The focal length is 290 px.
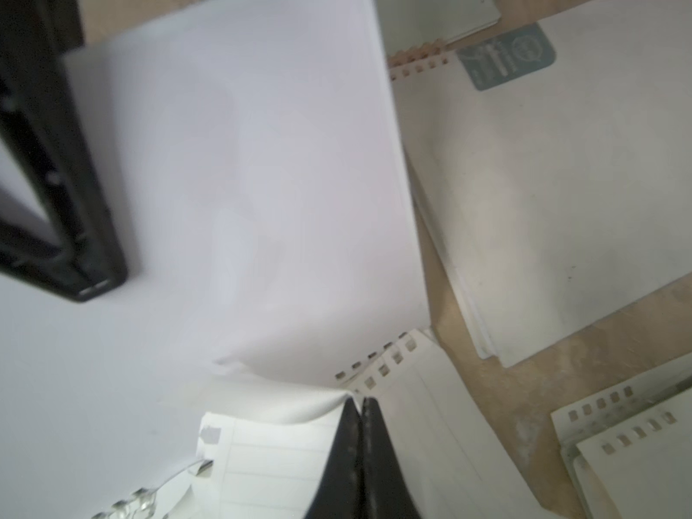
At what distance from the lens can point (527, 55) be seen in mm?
198

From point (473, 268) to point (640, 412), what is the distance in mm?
125

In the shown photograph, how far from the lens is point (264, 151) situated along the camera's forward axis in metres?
0.08

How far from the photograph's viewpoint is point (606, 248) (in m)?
0.17

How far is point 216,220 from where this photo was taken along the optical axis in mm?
89

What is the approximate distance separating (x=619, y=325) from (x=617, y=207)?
0.07 meters

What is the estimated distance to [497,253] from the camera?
17.3cm

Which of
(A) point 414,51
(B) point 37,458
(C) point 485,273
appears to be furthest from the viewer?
(A) point 414,51

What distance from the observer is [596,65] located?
7.79 inches

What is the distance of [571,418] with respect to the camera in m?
0.17

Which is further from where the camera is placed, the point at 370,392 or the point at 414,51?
the point at 414,51

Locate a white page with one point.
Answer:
(290,405)

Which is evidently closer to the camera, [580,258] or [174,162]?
[174,162]

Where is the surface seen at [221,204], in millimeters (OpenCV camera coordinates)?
(-36, -15, 87)

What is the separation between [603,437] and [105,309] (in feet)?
0.78

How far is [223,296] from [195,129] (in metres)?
0.05

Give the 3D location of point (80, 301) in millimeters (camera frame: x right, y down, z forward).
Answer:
(-74, 11, 85)

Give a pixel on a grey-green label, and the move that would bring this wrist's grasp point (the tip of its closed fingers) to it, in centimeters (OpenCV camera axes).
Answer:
[505,59], offset (10.7, -18.0, 10.2)

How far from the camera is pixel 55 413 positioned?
4.40 inches
